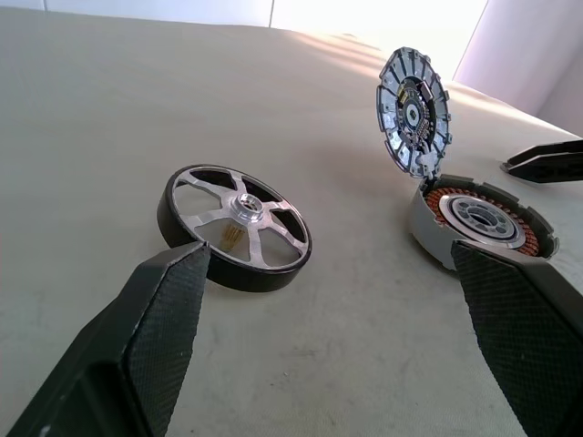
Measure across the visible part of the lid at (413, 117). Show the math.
Physical size ≈ 9.0 cm
Edge pixels: (410, 48), (417, 177)
Size in the image = √((417 - 410)² + (177 - 48)²) = 129 px
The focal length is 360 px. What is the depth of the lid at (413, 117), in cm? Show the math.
Distance from the camera = focal length × physical size / size in the image = 360 × 9.0 / 129 = 25.1 cm
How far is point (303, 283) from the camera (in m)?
0.194
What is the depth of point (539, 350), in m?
0.067
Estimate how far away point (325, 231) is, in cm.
23.6
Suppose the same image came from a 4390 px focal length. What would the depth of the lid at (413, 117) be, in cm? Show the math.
Distance from the camera = focal length × physical size / size in the image = 4390 × 9.0 / 129 = 306.3 cm
